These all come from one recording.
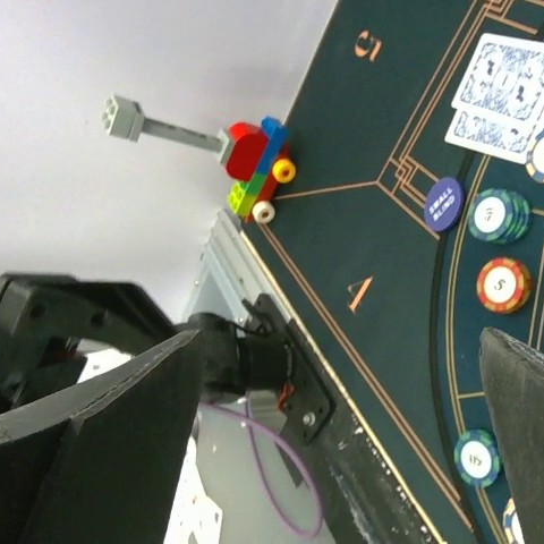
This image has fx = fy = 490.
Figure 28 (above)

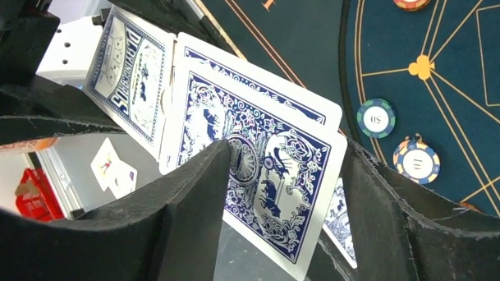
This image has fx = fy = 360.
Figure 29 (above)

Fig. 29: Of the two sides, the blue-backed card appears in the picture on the left.
